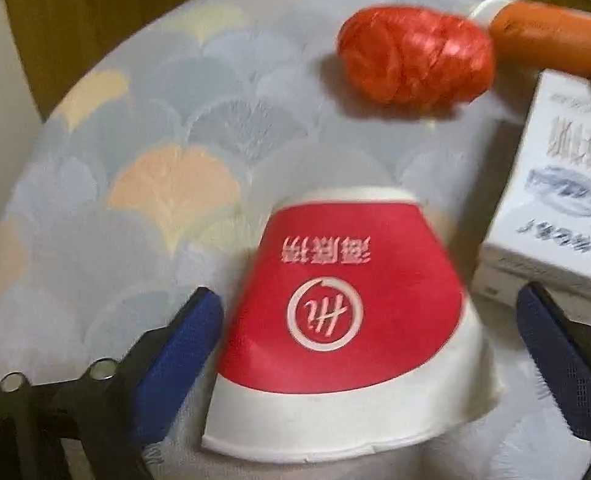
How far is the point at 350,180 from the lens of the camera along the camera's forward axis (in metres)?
0.16

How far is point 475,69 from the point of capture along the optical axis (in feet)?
0.53

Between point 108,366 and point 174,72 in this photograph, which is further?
point 174,72

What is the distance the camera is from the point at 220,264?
138 mm

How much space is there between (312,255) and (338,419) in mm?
43

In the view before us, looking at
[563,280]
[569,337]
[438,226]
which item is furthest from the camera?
[438,226]

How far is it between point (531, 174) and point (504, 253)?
0.133ft

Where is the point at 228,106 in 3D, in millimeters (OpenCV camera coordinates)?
(-35, -65, 178)

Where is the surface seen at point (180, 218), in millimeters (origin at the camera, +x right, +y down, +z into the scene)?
(-46, -7, 145)

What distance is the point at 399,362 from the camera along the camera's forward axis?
0.289ft

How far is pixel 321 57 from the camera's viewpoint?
0.20m

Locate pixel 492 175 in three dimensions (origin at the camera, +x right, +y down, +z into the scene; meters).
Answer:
(0.100, -0.032, 0.171)

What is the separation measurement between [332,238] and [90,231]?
0.10 meters

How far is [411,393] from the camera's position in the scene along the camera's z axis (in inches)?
3.42

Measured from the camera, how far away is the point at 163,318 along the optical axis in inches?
4.92

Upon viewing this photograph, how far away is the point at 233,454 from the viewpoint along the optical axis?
0.09 m

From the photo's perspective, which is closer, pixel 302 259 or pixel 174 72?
pixel 302 259

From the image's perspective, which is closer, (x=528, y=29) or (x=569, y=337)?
(x=569, y=337)

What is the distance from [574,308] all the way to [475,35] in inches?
5.83

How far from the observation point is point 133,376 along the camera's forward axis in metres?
0.08

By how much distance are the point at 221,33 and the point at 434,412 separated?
0.23 meters

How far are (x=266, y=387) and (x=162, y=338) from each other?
0.03 meters

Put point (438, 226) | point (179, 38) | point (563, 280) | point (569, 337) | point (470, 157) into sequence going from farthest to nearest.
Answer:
point (179, 38) → point (470, 157) → point (438, 226) → point (563, 280) → point (569, 337)
